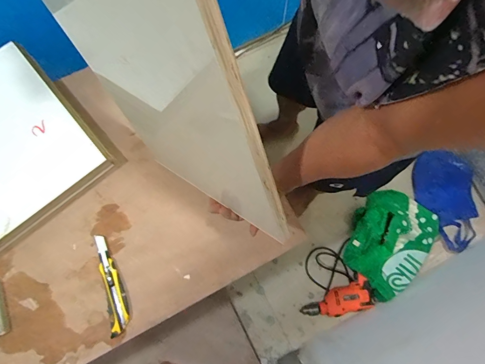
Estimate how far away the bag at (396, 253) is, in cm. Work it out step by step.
Edge pixels: (434, 213), (376, 301)
True size parallel to the image plane ≈ 36.6 cm
Size in pixels = √((434 - 376)² + (301 - 213)²) = 105 px
Focal length ≈ 330 px
Distance = focal length × true size / size in pixels = 330 × 36.6 / 105 = 115.0 cm
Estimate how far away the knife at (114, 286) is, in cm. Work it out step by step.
Edge pixels: (104, 236), (122, 333)
True size parallel to the image plane ≈ 20.3 cm
Size in pixels = √((122 - 104)² + (333 - 236)²) = 99 px
Distance = focal length × true size / size in pixels = 330 × 20.3 / 99 = 67.7 cm
